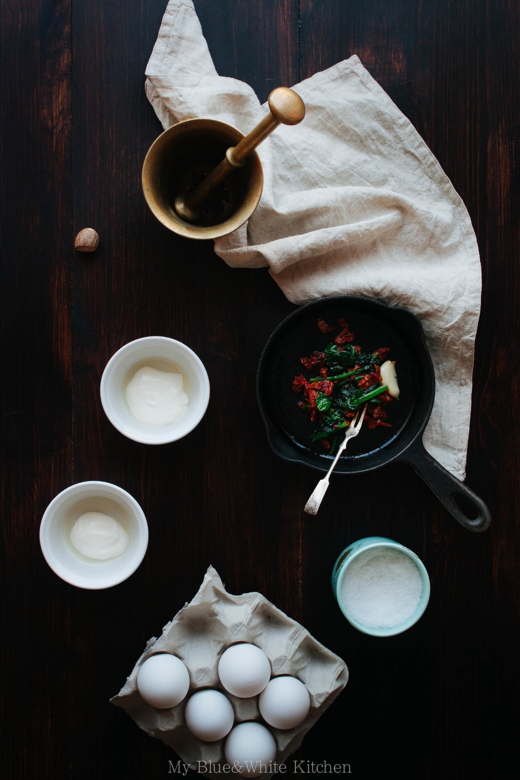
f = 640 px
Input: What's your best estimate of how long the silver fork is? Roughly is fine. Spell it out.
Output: Eleven centimetres.
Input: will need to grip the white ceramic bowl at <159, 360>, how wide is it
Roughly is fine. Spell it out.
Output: Ten centimetres.
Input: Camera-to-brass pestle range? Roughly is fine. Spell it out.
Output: Fifty centimetres.
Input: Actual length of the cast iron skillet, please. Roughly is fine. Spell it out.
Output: Twenty-seven centimetres.
